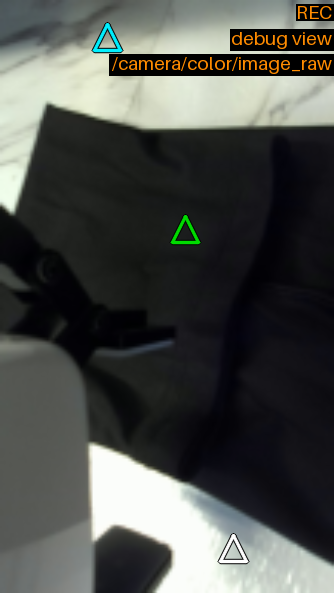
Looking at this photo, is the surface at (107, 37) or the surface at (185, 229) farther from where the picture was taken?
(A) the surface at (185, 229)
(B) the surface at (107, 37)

(B)

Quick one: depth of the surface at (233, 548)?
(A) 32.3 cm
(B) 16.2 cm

(B)

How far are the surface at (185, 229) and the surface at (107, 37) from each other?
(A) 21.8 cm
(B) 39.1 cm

(A)

